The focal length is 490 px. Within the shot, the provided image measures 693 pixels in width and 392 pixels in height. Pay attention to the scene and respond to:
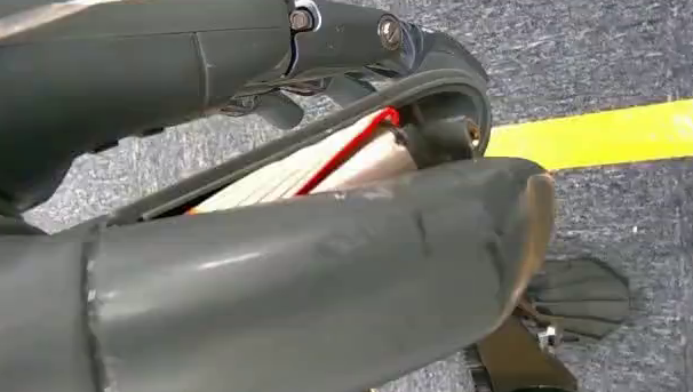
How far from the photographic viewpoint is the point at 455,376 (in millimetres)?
680

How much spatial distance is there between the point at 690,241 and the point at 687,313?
80mm

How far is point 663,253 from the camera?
527 mm

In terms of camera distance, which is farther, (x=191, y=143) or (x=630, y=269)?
(x=191, y=143)

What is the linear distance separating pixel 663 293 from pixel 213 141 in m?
0.74

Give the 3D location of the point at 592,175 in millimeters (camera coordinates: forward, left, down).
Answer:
(562, -288, -24)

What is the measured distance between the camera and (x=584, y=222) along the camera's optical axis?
570 mm

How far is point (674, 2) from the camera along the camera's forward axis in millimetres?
508

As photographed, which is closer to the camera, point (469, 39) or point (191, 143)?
point (469, 39)

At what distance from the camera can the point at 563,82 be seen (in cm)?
57.4

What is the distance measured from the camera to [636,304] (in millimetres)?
544

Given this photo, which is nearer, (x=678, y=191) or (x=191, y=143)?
(x=678, y=191)

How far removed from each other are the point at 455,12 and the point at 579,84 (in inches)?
7.29

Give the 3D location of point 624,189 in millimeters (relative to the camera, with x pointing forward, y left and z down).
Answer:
(545, -317, -8)

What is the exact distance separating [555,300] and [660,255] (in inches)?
4.92

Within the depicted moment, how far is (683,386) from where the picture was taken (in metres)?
0.52

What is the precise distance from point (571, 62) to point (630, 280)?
0.26 meters

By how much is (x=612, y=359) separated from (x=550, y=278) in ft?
0.38

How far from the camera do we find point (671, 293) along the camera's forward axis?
0.53 metres

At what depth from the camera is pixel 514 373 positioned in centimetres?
31.2

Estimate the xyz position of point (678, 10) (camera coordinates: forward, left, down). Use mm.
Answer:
(507, -352, -196)
